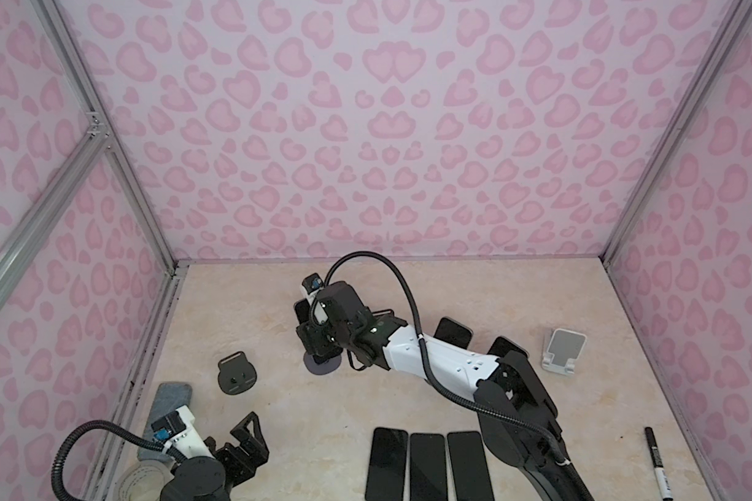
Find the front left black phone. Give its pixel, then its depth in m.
(428, 450), 0.890 m
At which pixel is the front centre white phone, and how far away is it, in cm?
(472, 485), 84.8 cm
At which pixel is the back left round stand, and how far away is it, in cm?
(328, 366), 100.7 cm
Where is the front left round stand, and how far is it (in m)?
(236, 376), 0.961 m
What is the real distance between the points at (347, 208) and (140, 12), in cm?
55.8
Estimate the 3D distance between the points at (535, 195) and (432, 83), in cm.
39.0
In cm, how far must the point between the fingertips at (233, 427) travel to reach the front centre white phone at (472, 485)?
44.7
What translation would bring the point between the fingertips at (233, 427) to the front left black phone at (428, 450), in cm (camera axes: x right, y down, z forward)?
33.4, 8.7, 15.0
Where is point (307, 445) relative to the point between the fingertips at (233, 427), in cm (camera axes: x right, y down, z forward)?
9.7, 8.4, 17.0
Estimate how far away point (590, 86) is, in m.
0.921
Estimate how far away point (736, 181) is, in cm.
85.4
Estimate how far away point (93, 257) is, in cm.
94.6
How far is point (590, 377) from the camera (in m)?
1.012
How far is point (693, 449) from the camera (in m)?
0.950
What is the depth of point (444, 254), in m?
1.261
